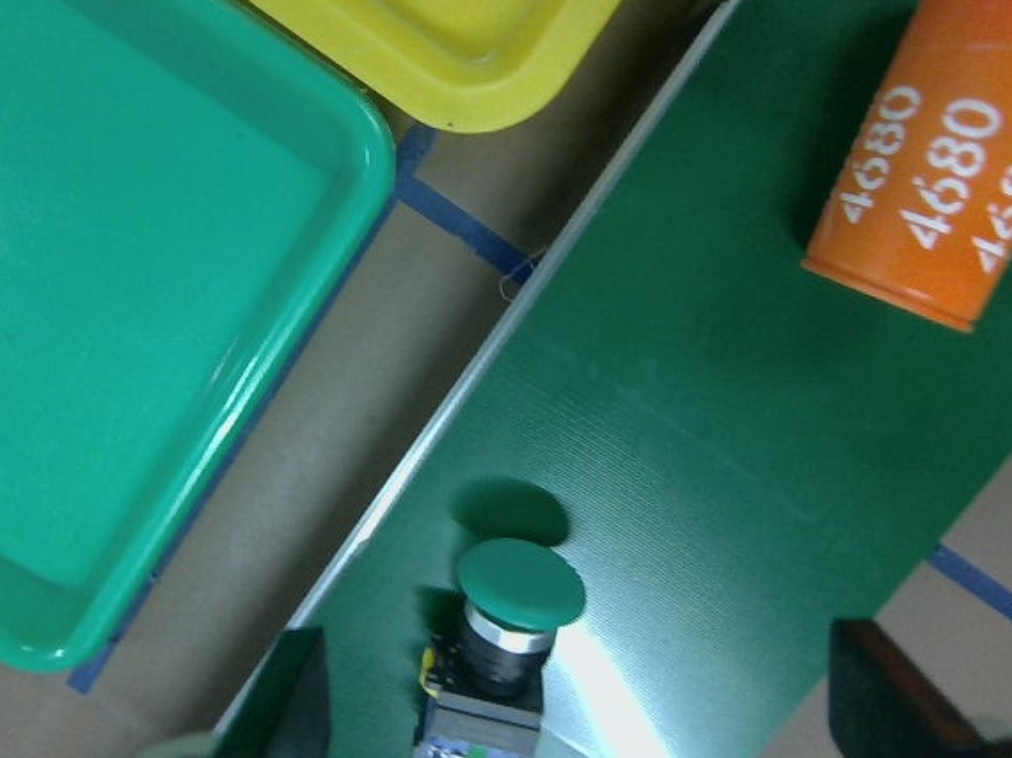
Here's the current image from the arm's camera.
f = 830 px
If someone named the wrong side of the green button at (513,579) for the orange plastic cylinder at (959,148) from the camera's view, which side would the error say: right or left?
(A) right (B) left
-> (B) left
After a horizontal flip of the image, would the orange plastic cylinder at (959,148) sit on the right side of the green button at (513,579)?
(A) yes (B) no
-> (B) no
